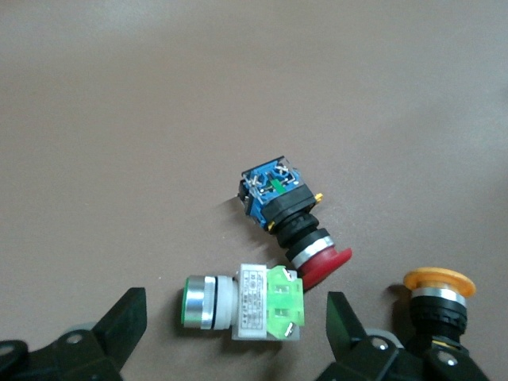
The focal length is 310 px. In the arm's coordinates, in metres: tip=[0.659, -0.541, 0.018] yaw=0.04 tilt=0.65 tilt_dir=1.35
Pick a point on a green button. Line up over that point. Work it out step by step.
Green button: at (256, 301)
Where the gripper would land: (237, 310)
Gap right in the image ≈ 0.008 m
Gap up in the image ≈ 0.003 m
Image right, in the arm's axes = (cos(yaw), sin(yaw)) = (cos(0.04), sin(0.04)) = (0.999, 0.040)
Image up, in the arm's axes = (-sin(yaw), cos(yaw)) = (-0.040, 0.999)
Move = gap right · image right + gap up · image up = 0.008 · (0.999, 0.040) + 0.003 · (-0.040, 0.999) = (0.008, 0.003) m
New position = tip + move = (0.659, -0.541) + (0.008, 0.003) = (0.667, -0.538) m
Length of the move = √(0.008² + 0.003²) = 0.009 m
Lined up already (within 0.02 m)? 0.009 < 0.02, so yes
